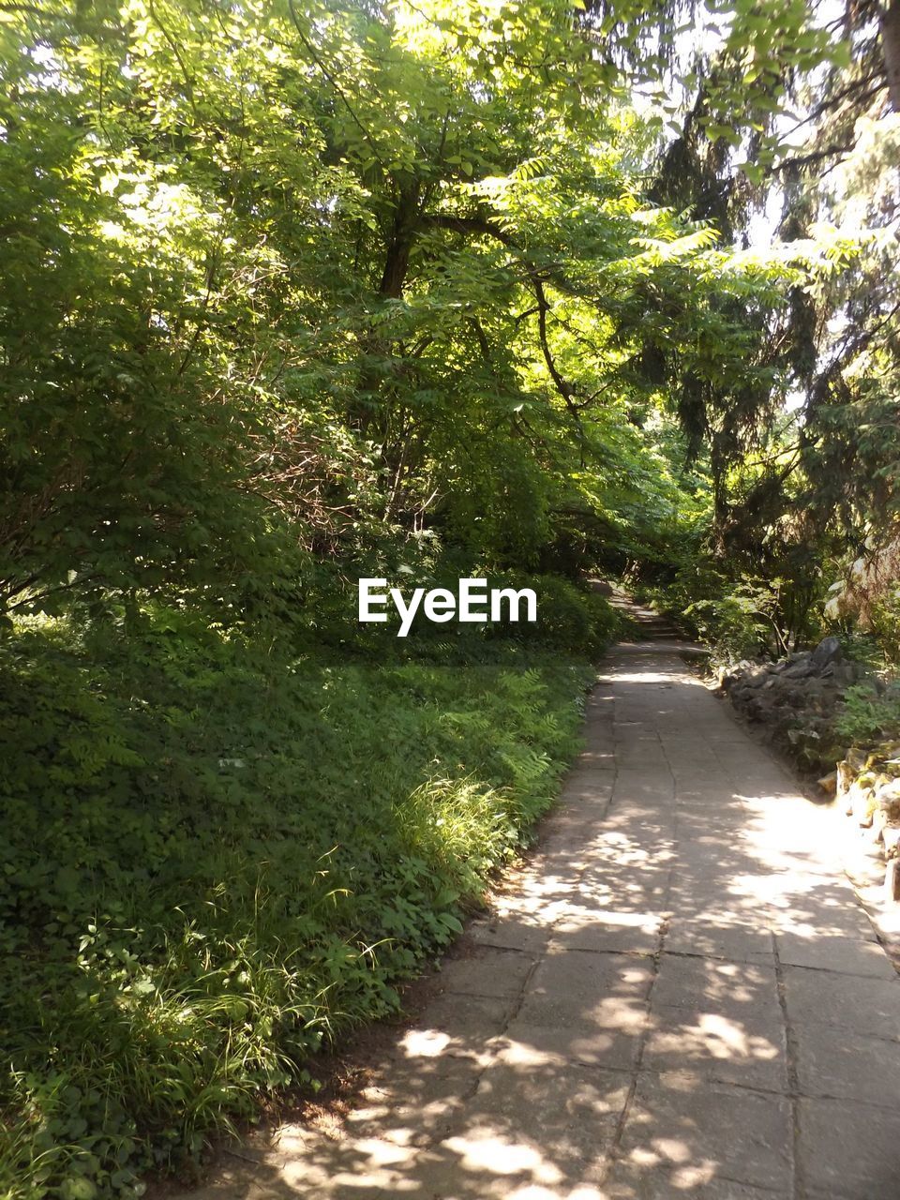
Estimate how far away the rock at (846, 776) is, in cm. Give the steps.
Opposite edges: (845, 759), (844, 795)
Physical size: about 29.2 cm
Size in pixels = sqrt((845 - 844)^2 + (795 - 759)^2) = 36 px
Focal length: about 850 px
Distance from the camera = focal length * physical size / size in pixels = 850 * 29.2 / 36 = 689.4 cm
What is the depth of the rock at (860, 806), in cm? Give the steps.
Opposite edges: (859, 785), (863, 828)
Physical size: about 31.7 cm
Size in pixels = sqrt((863 - 859)^2 + (828 - 785)^2) = 43 px
Distance from the camera = focal length * physical size / size in pixels = 850 * 31.7 / 43 = 626.6 cm
